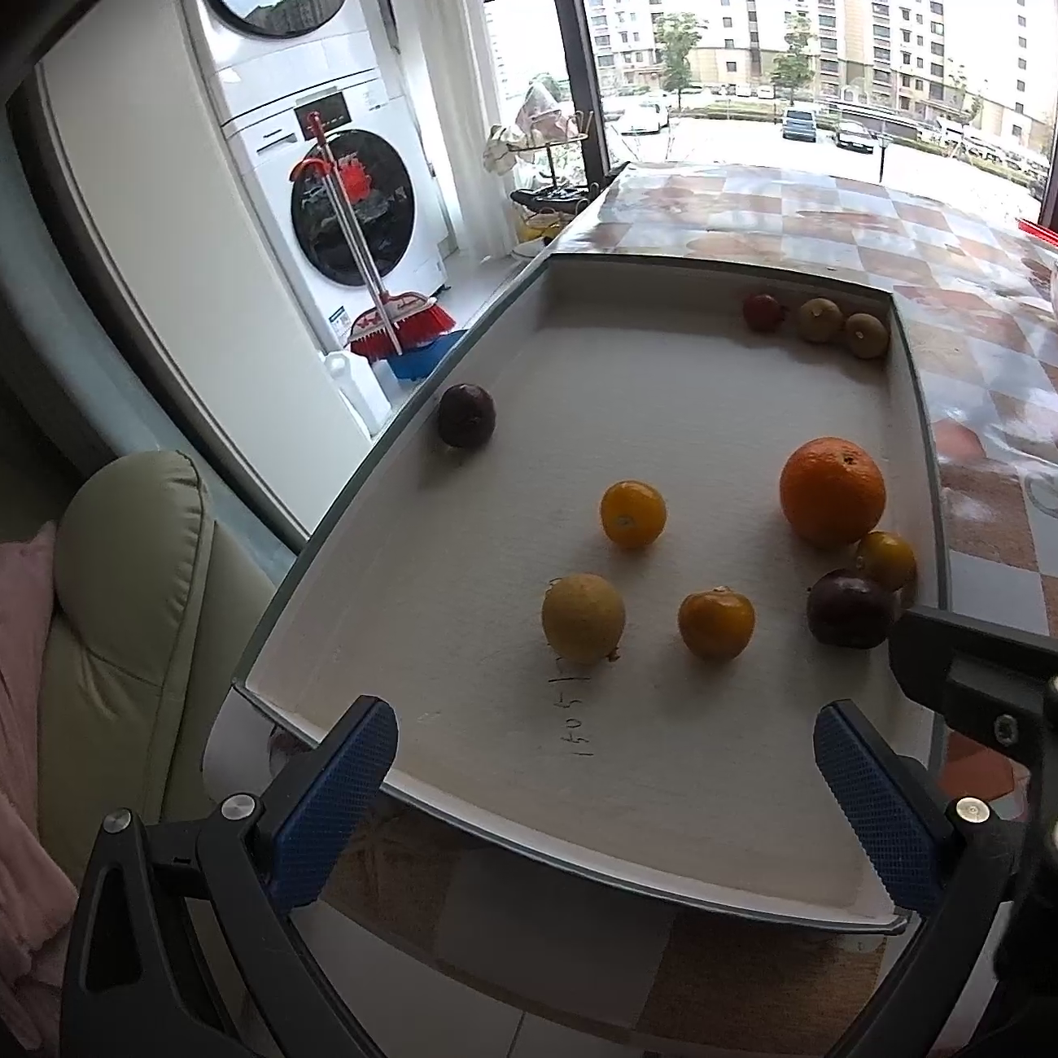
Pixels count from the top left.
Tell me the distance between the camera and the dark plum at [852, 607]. Roughly 13.7 cm
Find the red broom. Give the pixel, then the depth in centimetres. [403, 318], 109.3 cm
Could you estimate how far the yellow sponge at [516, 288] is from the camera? No yellow sponge in view
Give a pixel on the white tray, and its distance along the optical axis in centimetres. [679, 782], 13.5 cm
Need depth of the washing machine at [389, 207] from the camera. Roughly 113.7 cm
